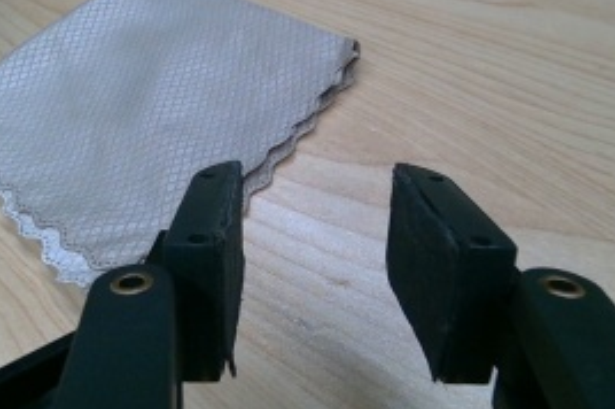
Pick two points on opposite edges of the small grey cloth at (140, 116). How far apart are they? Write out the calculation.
Physical size ≈ 13.2 cm
Opposite edges: (3, 207), (289, 19)
Size in pixels = √((289 - 3)² + (207 - 19)²) = 342 px
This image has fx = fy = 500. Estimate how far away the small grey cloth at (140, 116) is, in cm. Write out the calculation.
Distance from the camera = focal length × physical size / size in pixels = 500 × 13.2 / 342 = 19.3 cm
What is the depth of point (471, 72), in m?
0.19
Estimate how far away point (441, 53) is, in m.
0.20
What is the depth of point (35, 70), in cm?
20.6
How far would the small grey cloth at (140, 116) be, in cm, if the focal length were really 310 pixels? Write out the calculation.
Distance from the camera = focal length × physical size / size in pixels = 310 × 13.2 / 342 = 12.0 cm
